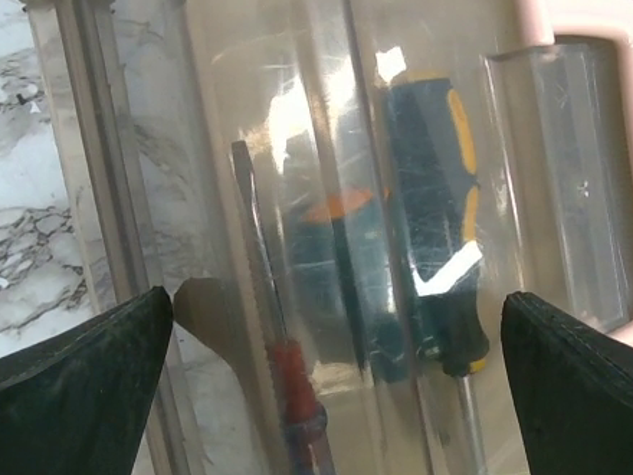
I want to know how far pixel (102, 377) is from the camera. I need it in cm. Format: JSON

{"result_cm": 11.4}

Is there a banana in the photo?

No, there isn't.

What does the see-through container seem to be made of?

Clear plastic

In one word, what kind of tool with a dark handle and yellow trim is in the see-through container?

Screwdriver

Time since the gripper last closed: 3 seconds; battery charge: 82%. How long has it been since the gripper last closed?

It has been 3 seconds since the gripper last closed.

